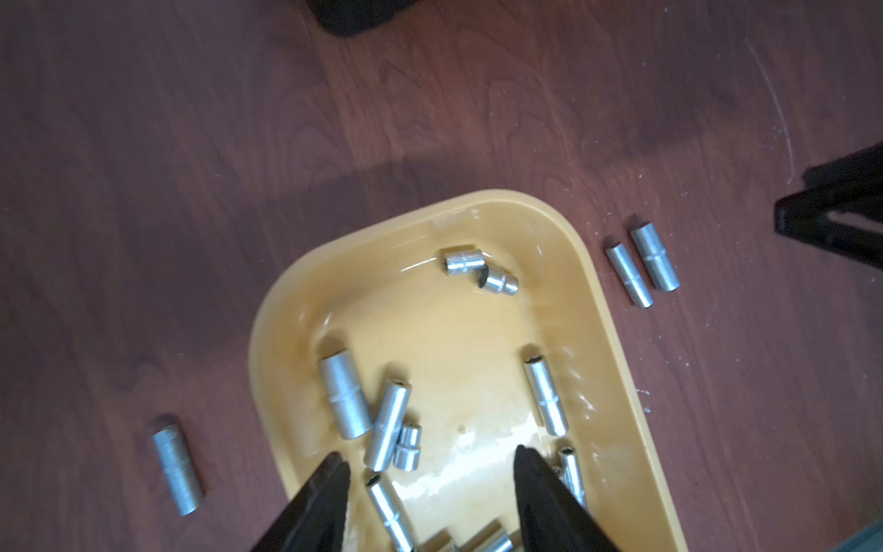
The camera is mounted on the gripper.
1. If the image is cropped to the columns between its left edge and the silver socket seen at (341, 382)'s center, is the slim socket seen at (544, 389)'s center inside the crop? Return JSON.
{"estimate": "no"}
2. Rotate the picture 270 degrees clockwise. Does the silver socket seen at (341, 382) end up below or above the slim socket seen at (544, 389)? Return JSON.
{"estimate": "below"}
